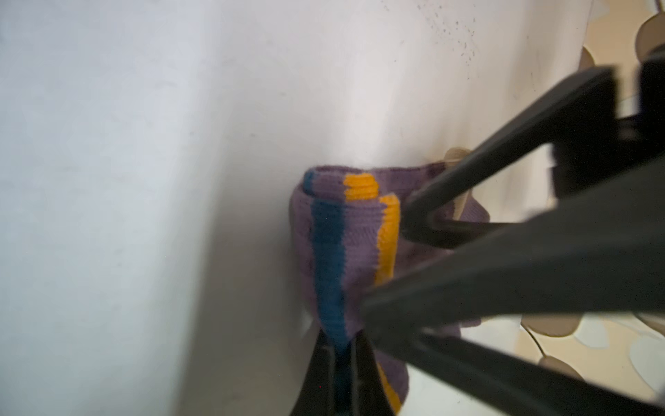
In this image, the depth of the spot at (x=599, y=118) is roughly 7.4 centimeters.
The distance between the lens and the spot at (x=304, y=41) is 7.8 centimeters.
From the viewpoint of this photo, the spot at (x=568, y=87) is 7.7 centimeters away.
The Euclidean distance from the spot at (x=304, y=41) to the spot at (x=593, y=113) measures 9.6 centimeters.
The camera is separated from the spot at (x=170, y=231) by 6.3 centimeters.
